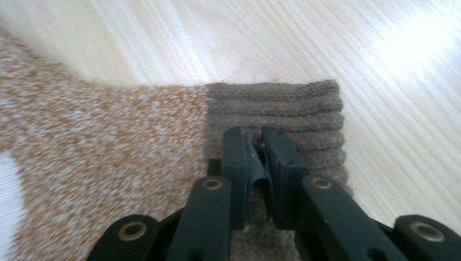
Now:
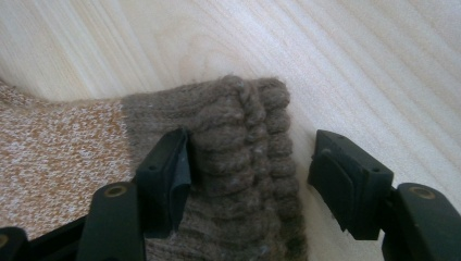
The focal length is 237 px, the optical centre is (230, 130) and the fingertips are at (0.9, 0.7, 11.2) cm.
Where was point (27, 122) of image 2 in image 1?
[94, 94]
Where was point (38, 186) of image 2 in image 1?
[100, 157]
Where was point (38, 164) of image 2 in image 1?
[104, 135]
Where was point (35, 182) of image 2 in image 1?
[97, 152]
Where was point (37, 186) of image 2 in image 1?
[99, 157]
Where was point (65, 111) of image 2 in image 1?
[142, 90]
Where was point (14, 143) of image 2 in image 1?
[78, 111]
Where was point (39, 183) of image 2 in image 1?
[102, 154]
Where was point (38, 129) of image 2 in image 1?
[109, 102]
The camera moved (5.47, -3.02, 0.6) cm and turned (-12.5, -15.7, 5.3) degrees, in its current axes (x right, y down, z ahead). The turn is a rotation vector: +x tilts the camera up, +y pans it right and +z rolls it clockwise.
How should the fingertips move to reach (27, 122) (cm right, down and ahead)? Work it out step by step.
Same point in image 1: (94, 94)
Lens distortion: small
With the camera's turn undone = (94, 94) rotated by (12.5, 15.7, -5.3) degrees = (161, 55)
Parallax in x = 161 - 27 = 134 px
Pixels from centre = 161 - 230 = -69 px
Depth = (focal length * move right - pixels from centre * move ahead) / parallax = (237 * 5.47 - (-69) * 0.6) / 134 = (1296.39 - (-41.4)) / 134 = 1337.79 / 134 = 10.0 cm
Right of the camera = (x - centre x) * depth / focal length = (27 - 230) * 10.0 / 237 = -8.6 cm
Down from the camera = (y - centre y) * depth / focal length = (122 - 130) * 10.0 / 237 = -0.3 cm
From the fingertips = (right, down, depth) - fingertips = (-8.6, -0.3, 10.0) - (0.9, 0.7, 11.2) = (-9.5, -1.0, -1.2) cm
If I closed now, would that point be between the fingertips? no
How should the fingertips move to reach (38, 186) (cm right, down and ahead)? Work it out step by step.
Same point in image 1: (100, 157)
Lens distortion: small
With the camera's turn undone = (100, 157) rotated by (12.5, 15.7, -5.3) degrees = (176, 113)
Parallax in x = 176 - 38 = 138 px
Pixels from centre = 176 - 230 = -54 px
Depth = (focal length * move right - pixels from centre * move ahead) / parallax = (237 * 5.47 - (-54) * 0.6) / 138 = (1296.39 - (-32.4)) / 138 = 1328.79 / 138 = 9.6 cm
Right of the camera = (x - centre x) * depth / focal length = (38 - 230) * 9.6 / 237 = -7.8 cm
Down from the camera = (y - centre y) * depth / focal length = (186 - 130) * 9.6 / 237 = 2.3 cm
From the fingertips = (right, down, depth) - fingertips = (-7.8, 2.3, 9.6) - (0.9, 0.7, 11.2) = (-8.7, 1.6, -1.6) cm
If I closed now, would that point be between the fingertips? no
